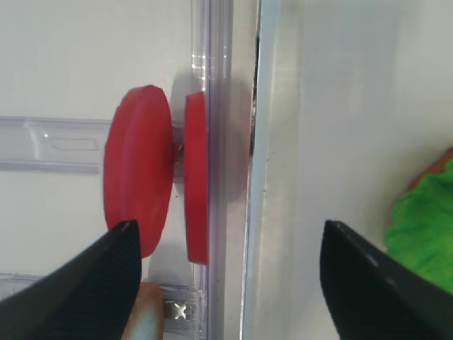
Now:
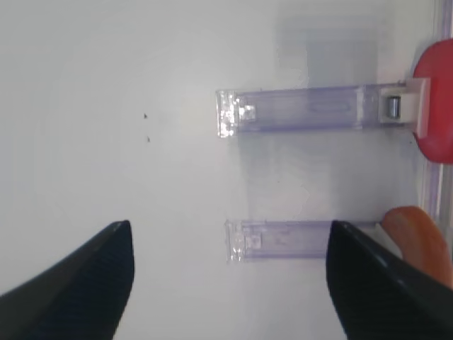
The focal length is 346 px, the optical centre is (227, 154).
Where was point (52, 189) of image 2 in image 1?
out of view
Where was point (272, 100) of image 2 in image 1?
[7, 130]
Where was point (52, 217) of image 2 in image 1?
out of view
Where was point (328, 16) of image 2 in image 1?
[64, 31]
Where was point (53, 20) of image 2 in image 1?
out of view
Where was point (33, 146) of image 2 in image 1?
out of view
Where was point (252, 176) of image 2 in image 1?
out of view
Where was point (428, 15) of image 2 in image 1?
[188, 45]
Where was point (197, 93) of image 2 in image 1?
out of view
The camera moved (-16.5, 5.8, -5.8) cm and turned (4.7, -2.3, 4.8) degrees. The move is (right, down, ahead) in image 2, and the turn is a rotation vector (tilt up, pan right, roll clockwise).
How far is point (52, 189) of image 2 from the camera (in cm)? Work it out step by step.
Same point in image 1: out of view, so can't triangulate
Depth ≈ 31.9 cm
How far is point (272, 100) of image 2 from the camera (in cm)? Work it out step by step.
Same point in image 1: (7, 130)
Lens distortion: small
Corrected for the turn = (7, 130) rotated by (-4.7, 2.3, -4.8) degrees = (26, 176)
Shift in x = 26 − 272 = -246 px
Pixels from centre = 26 − 227 = -201 px
Depth = (focal length × move right − pixels from centre × move ahead) ÷ shift = (346 × (-16.5) − (-201) × (-5.8)) ÷ (-246) = (-5709 − 1165.8) ÷ (-246) = -6874.8 ÷ (-246) = 27.9 cm
